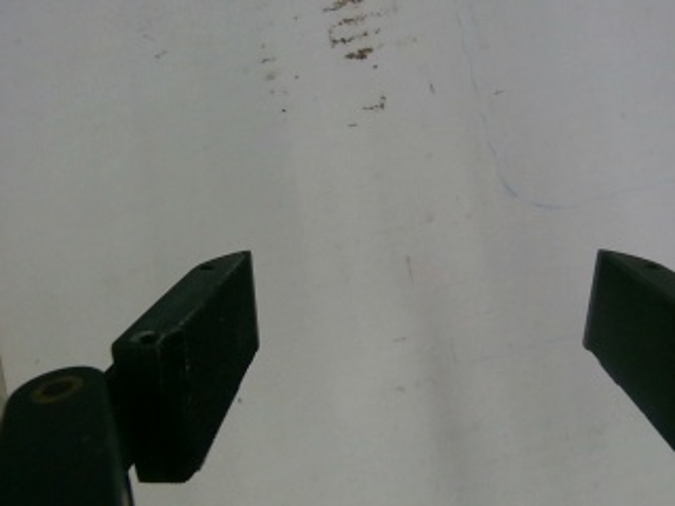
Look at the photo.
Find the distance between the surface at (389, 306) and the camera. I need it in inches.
approx. 10.1 inches

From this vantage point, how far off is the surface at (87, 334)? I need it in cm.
approx. 27.2 centimetres

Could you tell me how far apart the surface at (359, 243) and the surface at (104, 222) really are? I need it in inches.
approx. 5.8 inches

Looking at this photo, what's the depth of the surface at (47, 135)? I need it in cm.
approx. 28.4 centimetres

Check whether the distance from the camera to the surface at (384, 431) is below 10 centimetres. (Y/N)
N

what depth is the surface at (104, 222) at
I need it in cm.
approx. 27.6 centimetres

